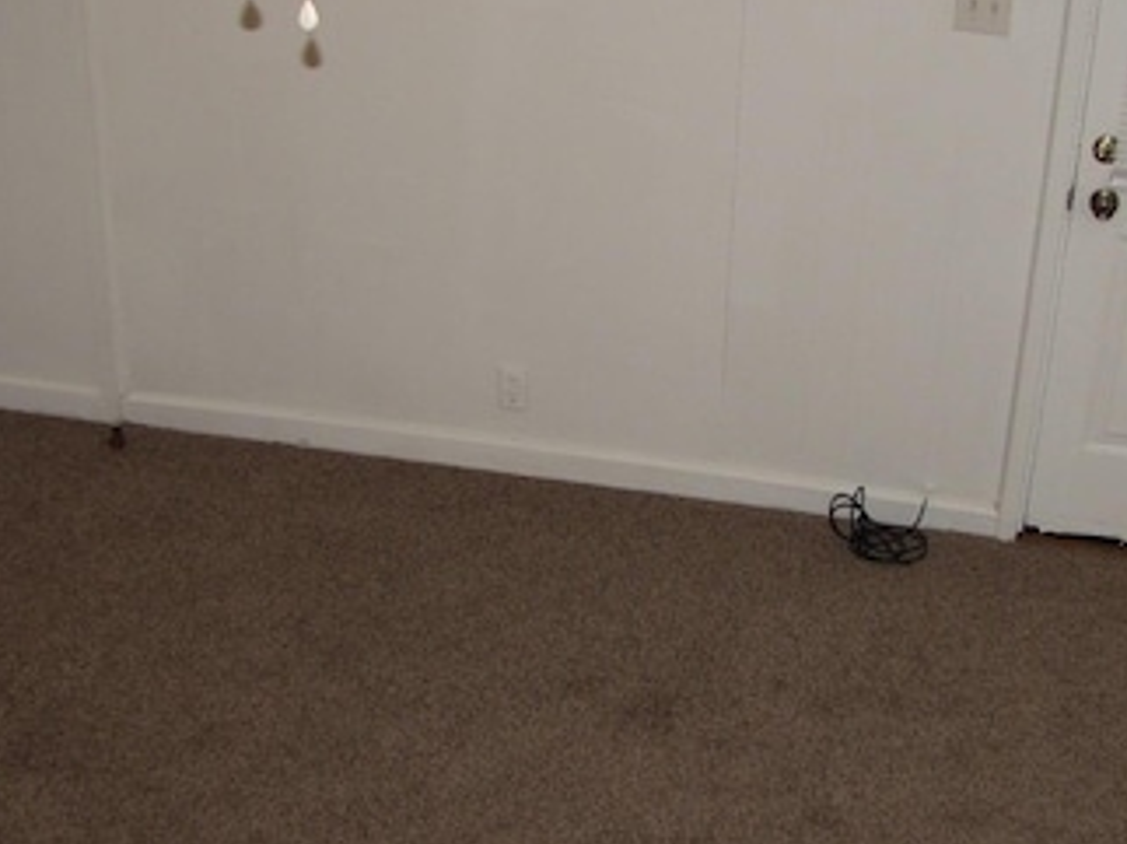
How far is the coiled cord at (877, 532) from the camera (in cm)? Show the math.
Edges: (826, 515), (927, 515)
Real size ~ 25.2 cm
Apparent size = 927 - 826 = 101 px
Focal length ~ 1940 px
Distance from the camera = focal length * real size / apparent size = 1940 * 25.2 / 101 = 484.0 cm
